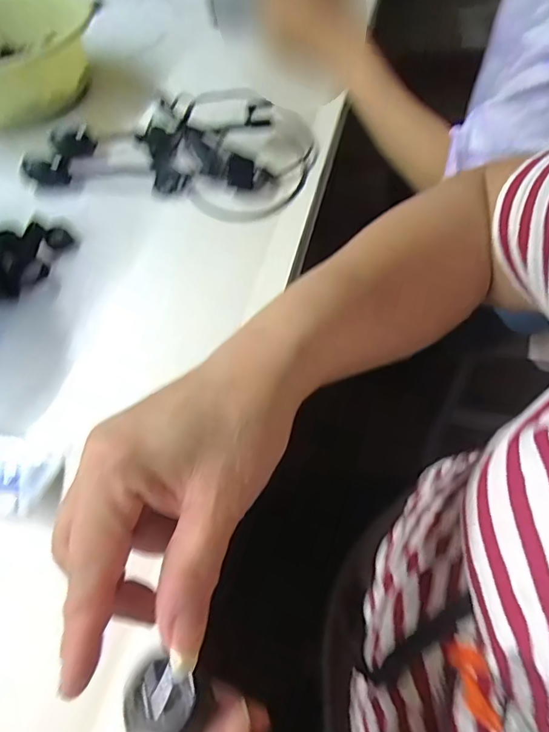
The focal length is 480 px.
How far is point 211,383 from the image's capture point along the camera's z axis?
0.18 m

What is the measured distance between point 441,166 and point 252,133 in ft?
0.67

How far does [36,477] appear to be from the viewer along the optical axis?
29.8cm

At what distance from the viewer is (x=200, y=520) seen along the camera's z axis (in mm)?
167

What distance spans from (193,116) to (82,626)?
45.9 centimetres

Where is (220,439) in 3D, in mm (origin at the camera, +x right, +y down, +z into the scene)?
(-19, 26, 171)

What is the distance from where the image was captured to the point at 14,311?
0.39 m

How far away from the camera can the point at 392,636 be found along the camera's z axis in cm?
27.5

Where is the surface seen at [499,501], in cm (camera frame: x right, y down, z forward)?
(10.3, 6.2, 22.0)

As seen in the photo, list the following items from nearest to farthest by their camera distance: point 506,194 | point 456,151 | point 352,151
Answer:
point 506,194 < point 456,151 < point 352,151

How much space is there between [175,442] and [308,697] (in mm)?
345

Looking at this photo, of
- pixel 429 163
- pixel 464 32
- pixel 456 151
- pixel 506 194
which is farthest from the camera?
pixel 464 32

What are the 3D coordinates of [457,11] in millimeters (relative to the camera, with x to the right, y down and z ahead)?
(403, -782, 1066)

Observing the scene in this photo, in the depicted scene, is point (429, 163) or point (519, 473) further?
point (429, 163)

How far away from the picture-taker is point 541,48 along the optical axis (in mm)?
395

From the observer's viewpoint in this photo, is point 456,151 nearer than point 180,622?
No

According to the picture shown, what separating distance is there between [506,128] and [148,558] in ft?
1.50

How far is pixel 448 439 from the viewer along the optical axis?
872 millimetres

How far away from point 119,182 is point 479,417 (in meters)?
0.71

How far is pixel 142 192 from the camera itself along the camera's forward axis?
0.46 meters

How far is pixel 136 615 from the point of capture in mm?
181

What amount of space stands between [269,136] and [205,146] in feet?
0.21
